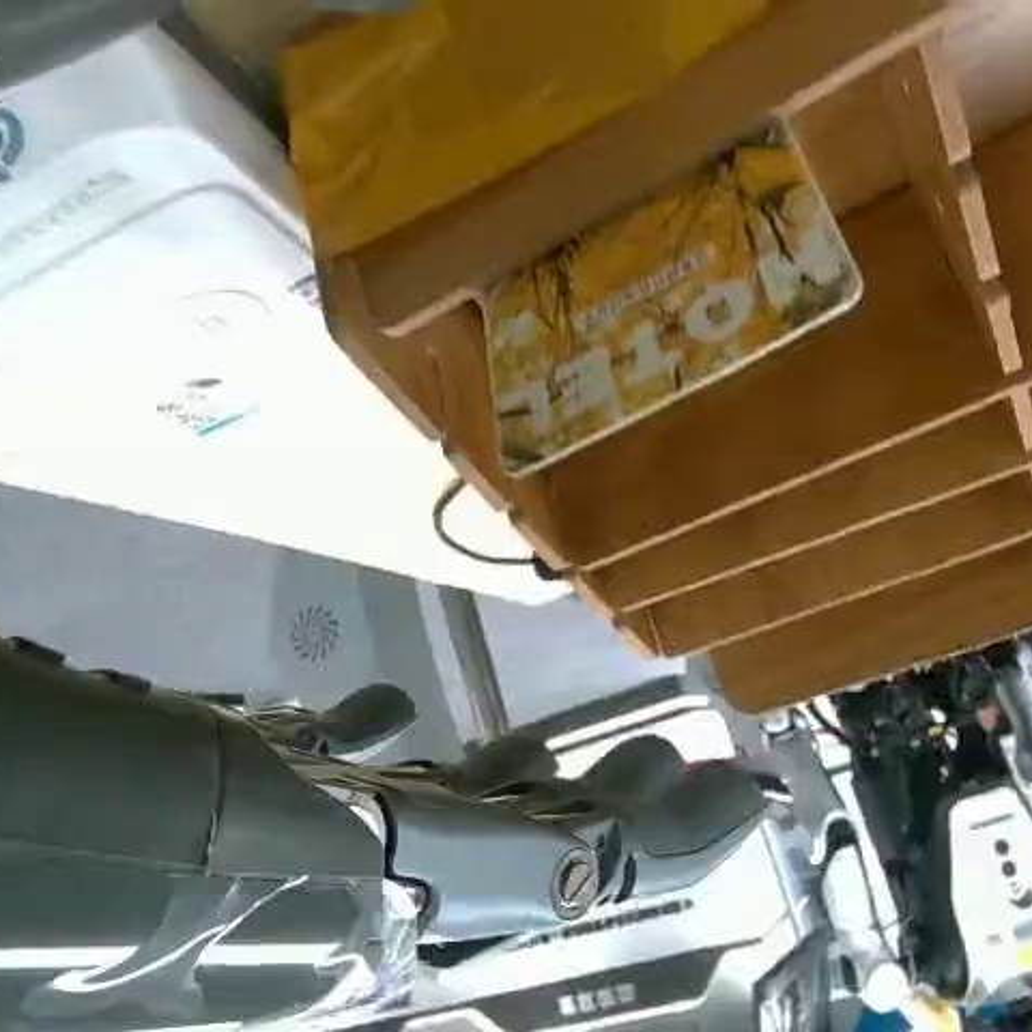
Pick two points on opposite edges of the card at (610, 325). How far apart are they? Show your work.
Physical size ~ 5.5 cm
Edge pixels: (490, 390), (829, 208)
Size in pixels = sqrt((829 - 490)**2 + (390 - 208)**2) = 385 px
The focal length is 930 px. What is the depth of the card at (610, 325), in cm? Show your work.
Depth = focal length * physical size / size in pixels = 930 * 5.5 / 385 = 13.3 cm
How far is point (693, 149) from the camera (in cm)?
13.9
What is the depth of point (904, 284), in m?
0.196
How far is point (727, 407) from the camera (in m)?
0.209
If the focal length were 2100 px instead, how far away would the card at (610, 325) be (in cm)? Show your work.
Depth = focal length * physical size / size in pixels = 2100 * 5.5 / 385 = 30.0 cm
